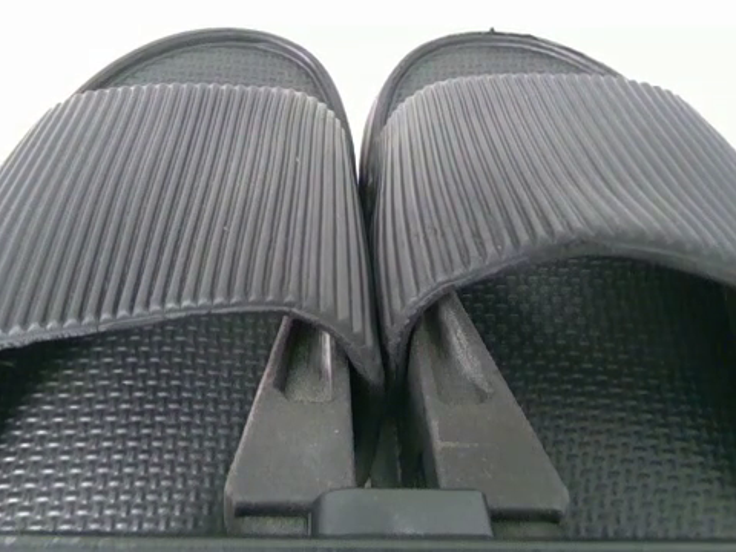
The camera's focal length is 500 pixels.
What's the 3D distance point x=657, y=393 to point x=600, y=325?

1.9 centimeters

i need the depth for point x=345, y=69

25.3 centimeters

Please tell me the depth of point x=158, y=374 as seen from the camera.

9.8 centimeters

